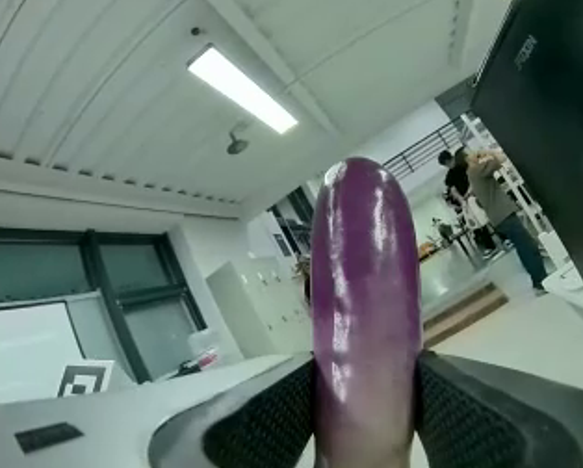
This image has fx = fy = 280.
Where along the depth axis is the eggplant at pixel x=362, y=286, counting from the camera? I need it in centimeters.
About 9.9 cm from the camera.
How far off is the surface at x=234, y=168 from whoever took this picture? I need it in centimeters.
Looks like 346.9 cm.
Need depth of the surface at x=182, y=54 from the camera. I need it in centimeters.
Around 178.0 cm.
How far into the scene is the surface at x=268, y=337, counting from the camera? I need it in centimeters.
Close to 278.7 cm.
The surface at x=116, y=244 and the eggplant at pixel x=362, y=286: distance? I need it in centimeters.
They're about 350.1 cm apart.
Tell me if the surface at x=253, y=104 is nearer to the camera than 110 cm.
No.
